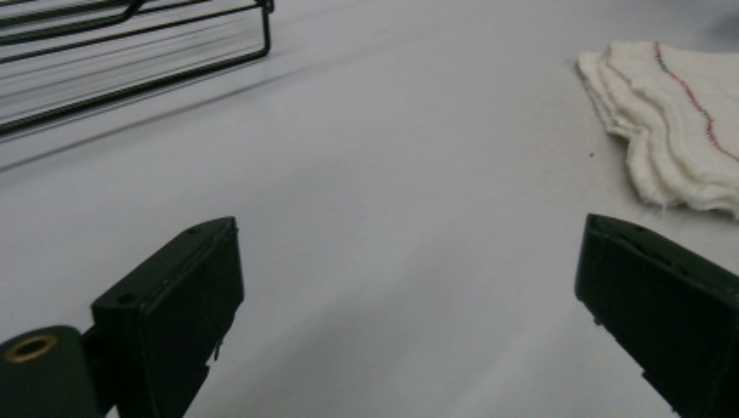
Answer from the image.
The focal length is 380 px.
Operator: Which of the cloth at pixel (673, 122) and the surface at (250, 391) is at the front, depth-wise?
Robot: The surface at (250, 391).
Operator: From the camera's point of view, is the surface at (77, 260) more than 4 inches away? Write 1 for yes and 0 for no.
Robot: 1
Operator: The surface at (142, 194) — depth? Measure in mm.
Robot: 168 millimeters.
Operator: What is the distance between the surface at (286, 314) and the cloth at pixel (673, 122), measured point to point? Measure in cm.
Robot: 22.1 centimeters.
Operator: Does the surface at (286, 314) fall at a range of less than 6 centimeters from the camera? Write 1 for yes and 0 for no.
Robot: 0
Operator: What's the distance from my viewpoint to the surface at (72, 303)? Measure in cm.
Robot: 13.5 centimeters.
